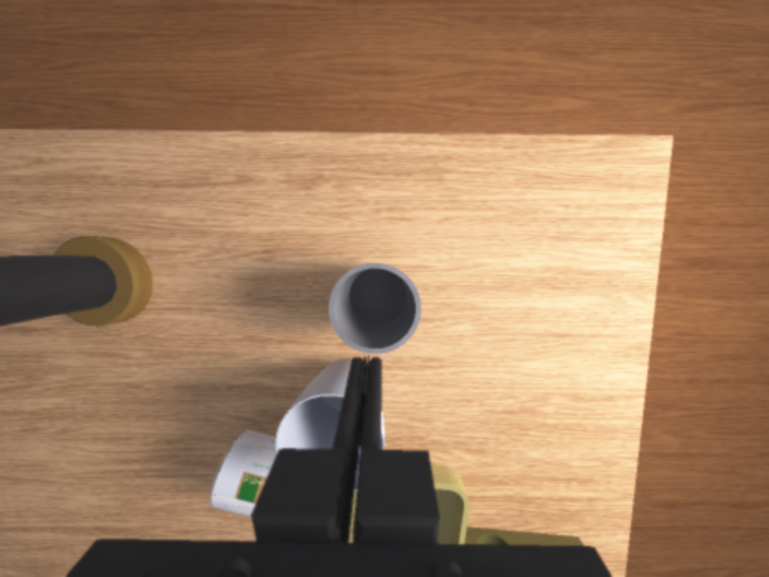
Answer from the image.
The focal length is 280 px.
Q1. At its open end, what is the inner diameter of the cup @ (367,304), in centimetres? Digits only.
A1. 6.2

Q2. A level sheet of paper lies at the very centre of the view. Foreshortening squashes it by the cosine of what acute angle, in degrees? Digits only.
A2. 6

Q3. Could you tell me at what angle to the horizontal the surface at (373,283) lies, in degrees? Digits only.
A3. 0

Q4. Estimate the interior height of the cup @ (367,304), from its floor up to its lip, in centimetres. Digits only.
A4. 7.9

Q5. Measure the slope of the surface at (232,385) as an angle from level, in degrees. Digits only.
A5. 0

